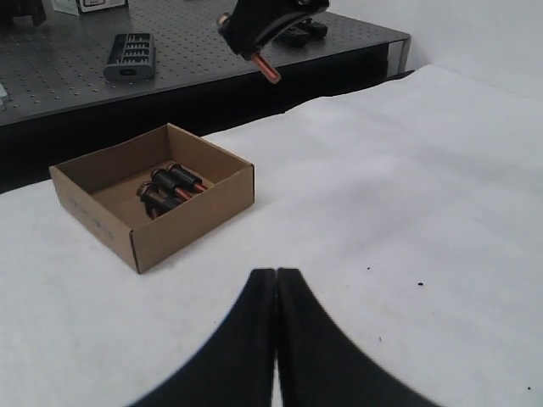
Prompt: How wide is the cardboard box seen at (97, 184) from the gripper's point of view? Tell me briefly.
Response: The real-world width of the cardboard box seen at (97, 184) is close to 17.1 centimeters.

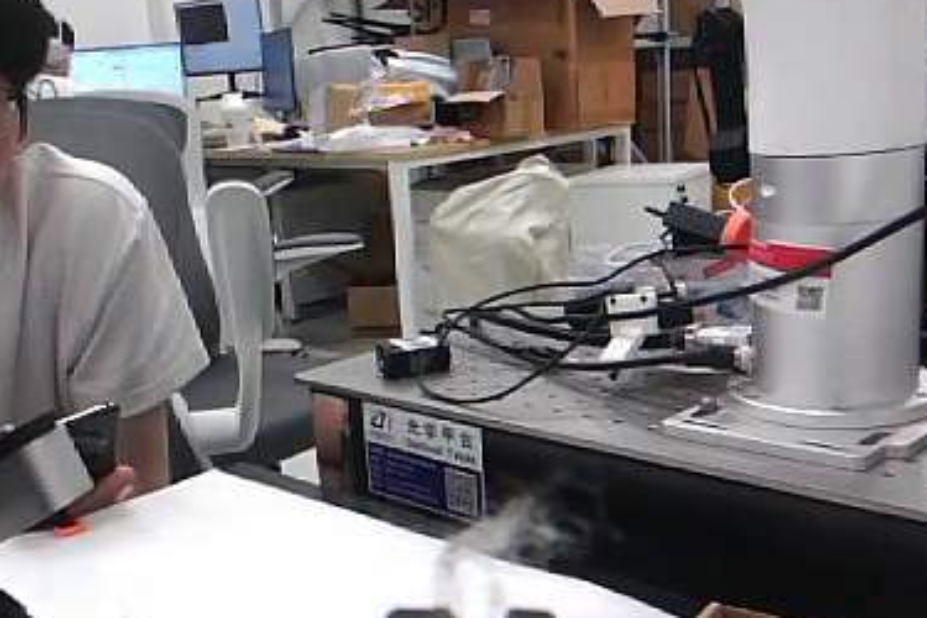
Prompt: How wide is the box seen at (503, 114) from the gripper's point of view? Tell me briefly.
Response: The real-world width of the box seen at (503, 114) is close to 25.0 centimeters.

